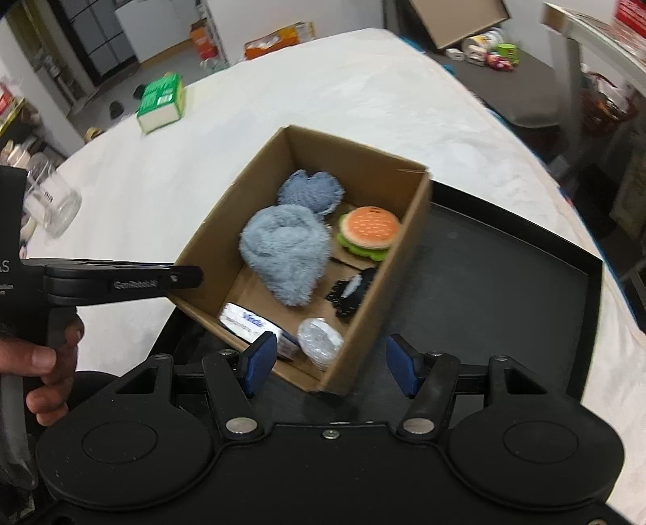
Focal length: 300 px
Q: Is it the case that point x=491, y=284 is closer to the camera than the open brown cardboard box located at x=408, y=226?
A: No.
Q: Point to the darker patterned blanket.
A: Can't see any darker patterned blanket.
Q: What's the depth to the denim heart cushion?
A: 29.1 centimeters.
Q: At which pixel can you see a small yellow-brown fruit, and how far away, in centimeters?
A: Not in this picture.
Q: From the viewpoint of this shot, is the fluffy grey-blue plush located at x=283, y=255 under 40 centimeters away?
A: Yes.
